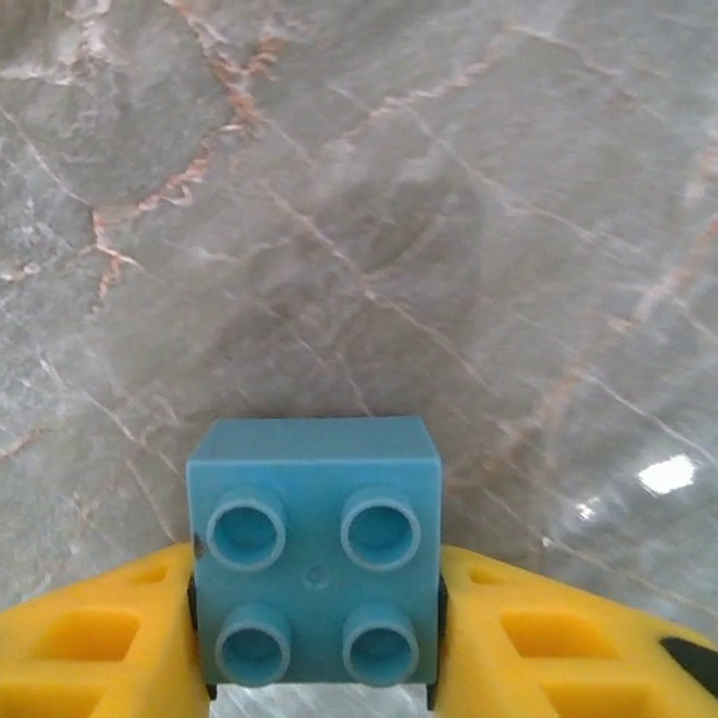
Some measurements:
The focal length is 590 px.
To point the jaws dead-on at the small blue lego seen at (316, 545), how much should they move horizontally and vertically in the gripper's frame? Roughly is fine. Answer: Left: 0cm, up: 2cm.
